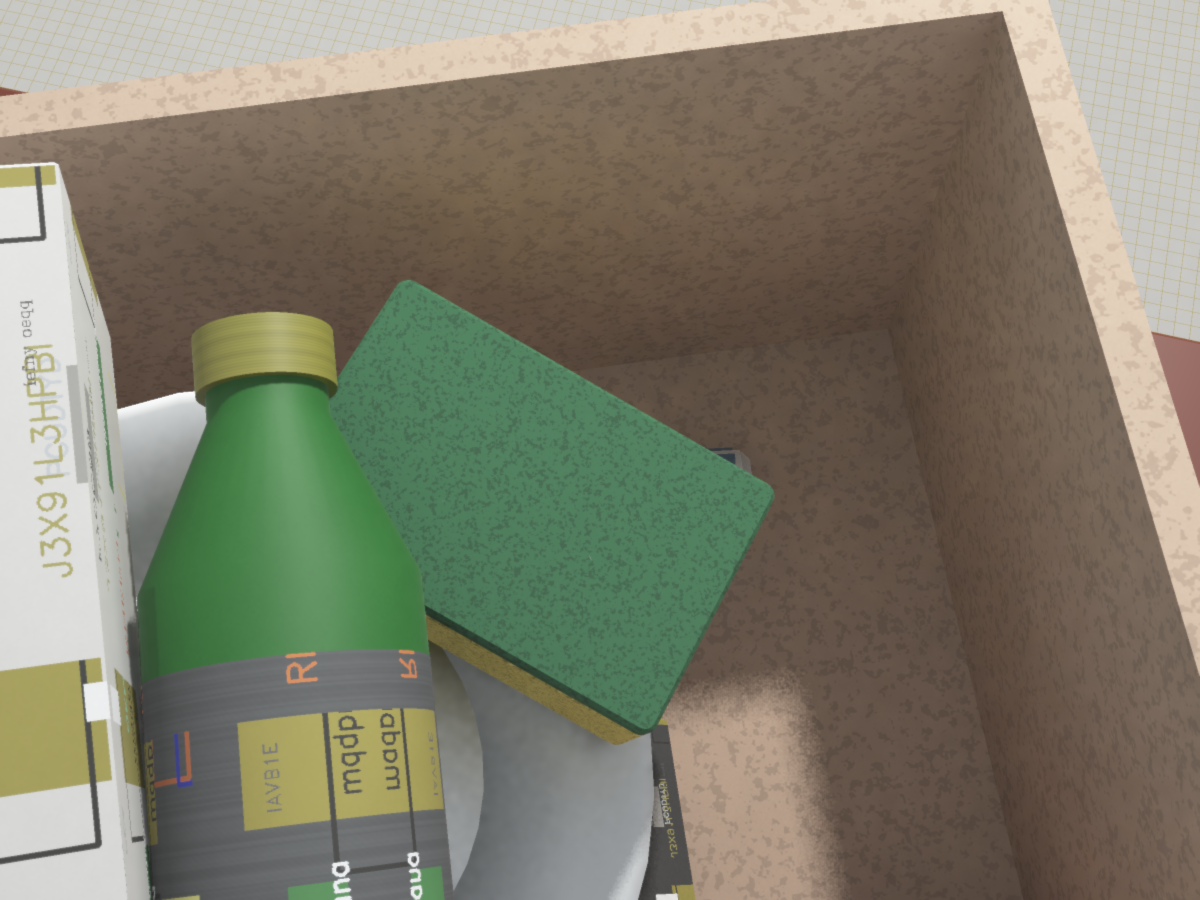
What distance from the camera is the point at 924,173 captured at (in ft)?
1.383

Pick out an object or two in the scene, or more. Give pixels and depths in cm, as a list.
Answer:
- bottle [285,650]: 28.3 cm

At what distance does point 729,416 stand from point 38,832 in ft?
0.995

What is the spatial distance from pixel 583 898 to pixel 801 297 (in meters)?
0.204

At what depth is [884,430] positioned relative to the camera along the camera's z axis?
499 mm

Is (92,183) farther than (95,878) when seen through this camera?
Yes

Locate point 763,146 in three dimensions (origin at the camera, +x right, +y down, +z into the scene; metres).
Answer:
(0.043, -0.080, 0.397)

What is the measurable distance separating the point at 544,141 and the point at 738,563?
117 millimetres

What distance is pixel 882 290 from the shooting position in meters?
0.485

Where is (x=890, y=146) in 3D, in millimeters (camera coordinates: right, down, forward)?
(78, -81, 406)

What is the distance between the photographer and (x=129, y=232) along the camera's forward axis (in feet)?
1.287

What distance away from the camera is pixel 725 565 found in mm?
353

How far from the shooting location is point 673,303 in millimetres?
473

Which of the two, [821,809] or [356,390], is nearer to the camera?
[356,390]

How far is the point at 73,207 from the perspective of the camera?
37.8 cm

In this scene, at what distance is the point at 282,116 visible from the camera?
35.6cm

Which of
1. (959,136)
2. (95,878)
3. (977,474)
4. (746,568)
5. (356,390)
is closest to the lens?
(95,878)

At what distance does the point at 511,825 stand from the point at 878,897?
127 millimetres
